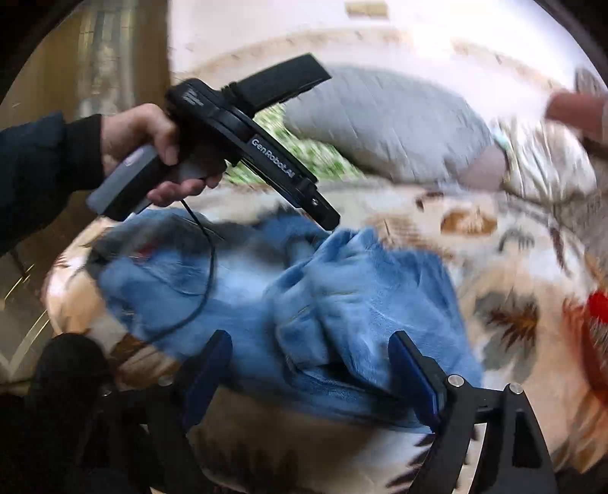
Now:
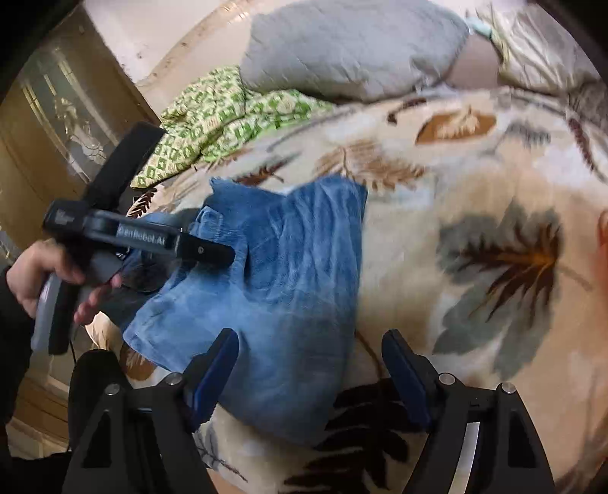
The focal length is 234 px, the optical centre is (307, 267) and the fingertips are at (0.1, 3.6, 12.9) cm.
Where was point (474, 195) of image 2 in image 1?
[497, 279]
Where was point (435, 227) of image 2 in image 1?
[473, 295]
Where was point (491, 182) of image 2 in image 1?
[506, 272]
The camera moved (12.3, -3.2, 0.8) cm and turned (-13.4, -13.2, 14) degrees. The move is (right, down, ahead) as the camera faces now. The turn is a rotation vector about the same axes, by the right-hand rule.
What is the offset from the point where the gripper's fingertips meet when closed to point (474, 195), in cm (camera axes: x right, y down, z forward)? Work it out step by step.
Match in image 1: (497, 279)
Lens distortion: too large to triangulate
Depth ≈ 13.0 cm
Right of the camera ≈ 11.9 cm
Down from the camera ≈ -5.2 cm
Offset = (right, down, depth) - fingertips = (11.9, -5.2, 13.0) - (0.1, 3.6, 12.9) = (11.8, -8.8, 0.1) cm
Between the fingers? no
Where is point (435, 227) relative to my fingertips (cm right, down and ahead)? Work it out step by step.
Match in image 1: (473, 295)
Lens distortion: too large to triangulate
Depth ≈ 14.8 cm
Right of the camera ≈ 9.2 cm
Down from the camera ≈ -2.9 cm
Offset = (right, down, depth) - fingertips = (9.2, -2.9, 14.8) - (0.1, 3.6, 12.9) = (9.1, -6.5, 1.9) cm
Between the fingers? no
